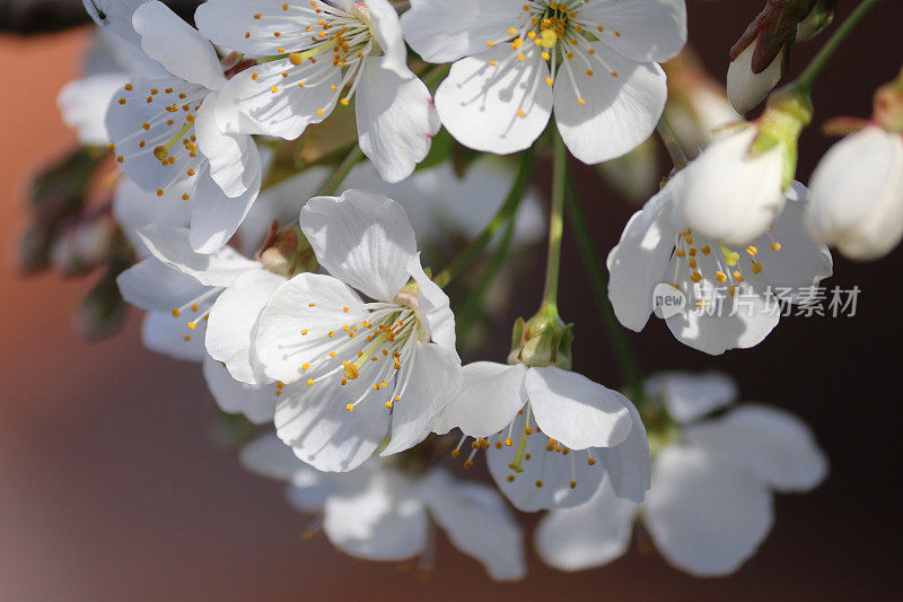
Depth estimate for the flower bud at (745, 175), please. No need to be exact. Spell it out.

one hundred eleven millimetres

What's the real length of the white petal at (642, 259), longest dimension? No need to be exact. Spell it out.

fourteen millimetres

how big is the flower bud at (745, 175) lengthwise
No need to be exact. Spell it out.

fourteen millimetres

